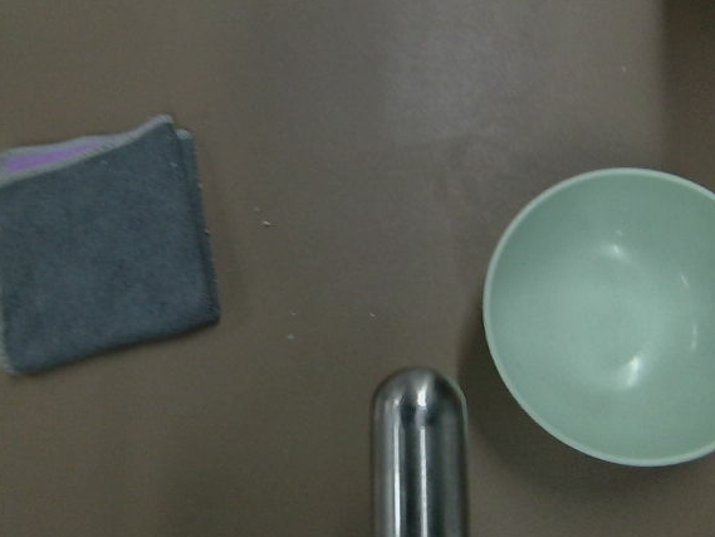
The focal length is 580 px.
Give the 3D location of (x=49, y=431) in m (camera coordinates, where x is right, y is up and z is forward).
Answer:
(-0.169, -0.090, 0.324)

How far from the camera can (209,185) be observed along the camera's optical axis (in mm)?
341

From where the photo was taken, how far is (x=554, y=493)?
11.73 inches

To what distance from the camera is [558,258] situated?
11.95 inches

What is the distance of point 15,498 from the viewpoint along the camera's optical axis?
0.319 metres

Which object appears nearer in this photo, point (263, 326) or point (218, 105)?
point (263, 326)

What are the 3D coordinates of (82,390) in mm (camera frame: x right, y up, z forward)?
(-153, -68, 327)

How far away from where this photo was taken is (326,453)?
310 millimetres

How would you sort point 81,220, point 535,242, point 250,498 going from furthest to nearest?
point 81,220, point 250,498, point 535,242

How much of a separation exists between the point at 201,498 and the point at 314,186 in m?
0.181

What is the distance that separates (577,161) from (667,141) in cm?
5.3

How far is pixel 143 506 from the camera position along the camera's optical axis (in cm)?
31.3

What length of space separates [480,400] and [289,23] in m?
0.250

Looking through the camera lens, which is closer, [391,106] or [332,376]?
[332,376]

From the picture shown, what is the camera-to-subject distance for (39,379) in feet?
1.083

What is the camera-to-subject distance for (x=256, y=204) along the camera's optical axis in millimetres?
337

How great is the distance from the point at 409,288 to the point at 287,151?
0.108m

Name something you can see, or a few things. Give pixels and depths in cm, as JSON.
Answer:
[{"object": "pale-green bowl", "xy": [625, 318], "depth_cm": 30.5}, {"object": "metal muddler", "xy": [419, 464], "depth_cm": 13.6}]
